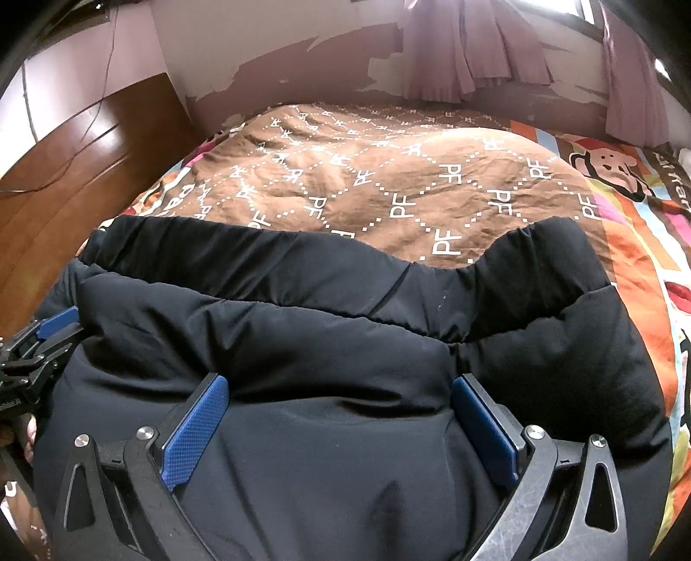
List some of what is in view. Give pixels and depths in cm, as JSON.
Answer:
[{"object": "brown patterned bedspread", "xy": [389, 181], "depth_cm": 28.0}, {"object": "large black padded jacket", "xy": [324, 345], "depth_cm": 10.3}]

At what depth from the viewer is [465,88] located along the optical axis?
51.5 centimetres

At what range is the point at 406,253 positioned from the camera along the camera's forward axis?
0.237 m

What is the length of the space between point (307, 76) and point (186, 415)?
1.059 m

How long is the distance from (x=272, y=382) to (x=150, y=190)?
85.8 cm

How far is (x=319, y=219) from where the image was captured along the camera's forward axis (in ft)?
0.949

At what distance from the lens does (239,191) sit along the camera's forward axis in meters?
0.329

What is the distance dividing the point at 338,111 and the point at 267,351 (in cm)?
75.1

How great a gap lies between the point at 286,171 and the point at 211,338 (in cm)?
31.2

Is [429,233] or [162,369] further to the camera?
[429,233]

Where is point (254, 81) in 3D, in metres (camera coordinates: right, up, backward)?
(-0.349, 0.865, -0.739)

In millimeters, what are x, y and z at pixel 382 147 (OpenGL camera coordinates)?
(57, 215, -329)

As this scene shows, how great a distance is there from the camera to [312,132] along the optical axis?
1.649 feet

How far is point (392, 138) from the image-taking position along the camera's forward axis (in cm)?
37.9

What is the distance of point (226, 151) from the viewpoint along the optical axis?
22.19 inches

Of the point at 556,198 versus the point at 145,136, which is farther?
the point at 145,136

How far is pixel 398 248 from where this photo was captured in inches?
9.55

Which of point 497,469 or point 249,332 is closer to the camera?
point 497,469
